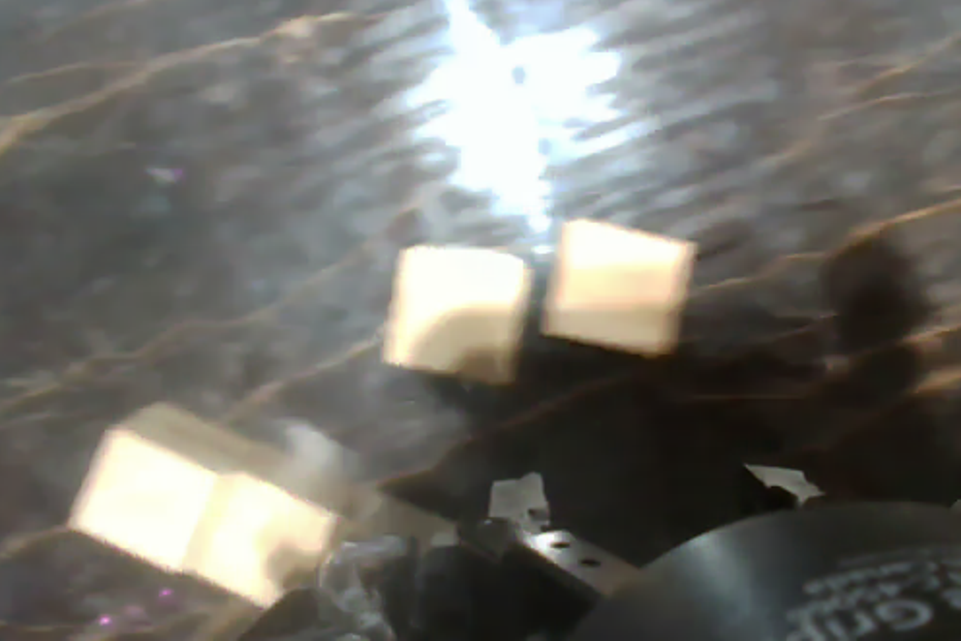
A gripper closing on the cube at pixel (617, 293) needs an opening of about 1.4 in.
